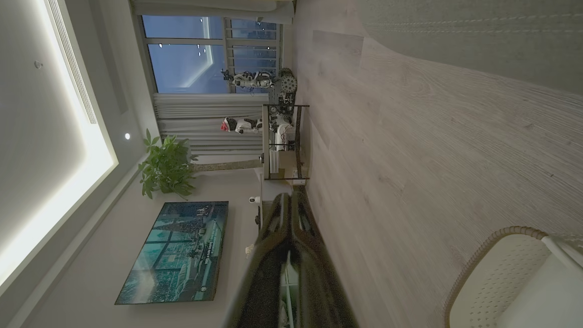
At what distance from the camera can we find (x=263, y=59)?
3655mm

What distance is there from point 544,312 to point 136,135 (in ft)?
14.535

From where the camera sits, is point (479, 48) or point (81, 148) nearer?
point (479, 48)

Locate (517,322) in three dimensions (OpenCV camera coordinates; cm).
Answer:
(38.9, 27.2, 42.1)

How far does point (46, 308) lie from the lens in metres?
1.823

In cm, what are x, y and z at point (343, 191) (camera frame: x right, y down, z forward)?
(31.8, 16.9, 153.4)

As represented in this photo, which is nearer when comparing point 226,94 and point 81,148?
point 81,148

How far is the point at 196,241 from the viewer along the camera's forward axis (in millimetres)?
2277

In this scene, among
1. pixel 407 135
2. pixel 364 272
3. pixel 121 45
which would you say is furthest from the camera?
pixel 121 45

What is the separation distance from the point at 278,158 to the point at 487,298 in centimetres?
222.7

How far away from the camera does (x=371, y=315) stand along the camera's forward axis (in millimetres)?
1205

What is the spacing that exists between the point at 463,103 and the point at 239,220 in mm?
2353

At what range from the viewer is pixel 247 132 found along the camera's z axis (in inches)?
136.67

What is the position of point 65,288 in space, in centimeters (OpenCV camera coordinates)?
(-184.4, 101.5, 195.3)

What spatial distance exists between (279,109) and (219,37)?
1.344 metres

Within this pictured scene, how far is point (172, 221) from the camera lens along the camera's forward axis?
248.4 centimetres

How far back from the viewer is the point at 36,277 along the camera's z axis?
6.608 ft

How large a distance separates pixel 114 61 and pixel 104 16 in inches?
21.99

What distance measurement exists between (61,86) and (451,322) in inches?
149.48

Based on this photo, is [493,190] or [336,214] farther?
[336,214]

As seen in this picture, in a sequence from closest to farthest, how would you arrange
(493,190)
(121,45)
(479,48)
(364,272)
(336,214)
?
(479,48) → (493,190) → (364,272) → (336,214) → (121,45)

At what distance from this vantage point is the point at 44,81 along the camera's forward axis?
246.5cm

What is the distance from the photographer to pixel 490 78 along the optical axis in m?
0.517
